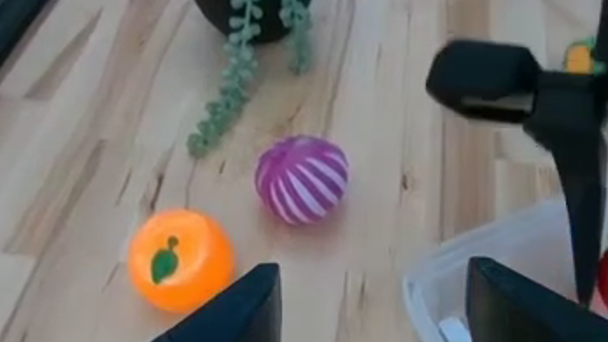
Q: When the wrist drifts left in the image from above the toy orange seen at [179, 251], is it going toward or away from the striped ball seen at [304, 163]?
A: away from
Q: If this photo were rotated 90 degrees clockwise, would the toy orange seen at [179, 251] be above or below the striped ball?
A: above
